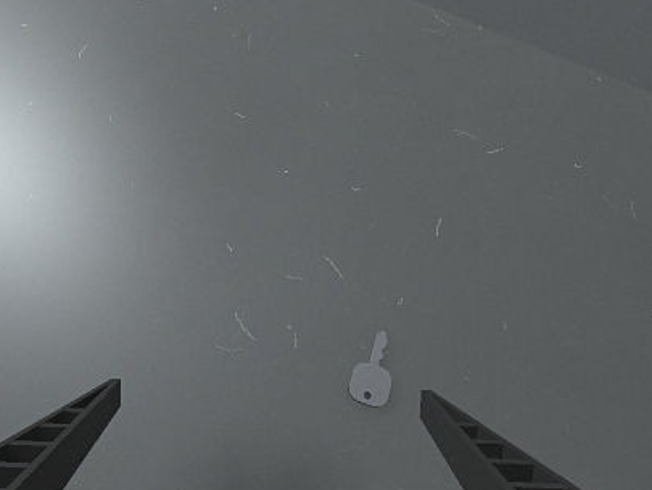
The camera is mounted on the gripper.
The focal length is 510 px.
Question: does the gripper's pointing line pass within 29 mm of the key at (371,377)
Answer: no

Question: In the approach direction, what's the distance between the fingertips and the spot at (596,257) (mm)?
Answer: about 173 mm

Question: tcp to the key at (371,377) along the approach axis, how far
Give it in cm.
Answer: about 13.0 cm

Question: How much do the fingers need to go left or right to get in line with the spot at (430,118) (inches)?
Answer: 4.4 in right

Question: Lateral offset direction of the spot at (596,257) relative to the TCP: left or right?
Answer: right

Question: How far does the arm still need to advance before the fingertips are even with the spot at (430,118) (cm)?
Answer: about 22.5 cm

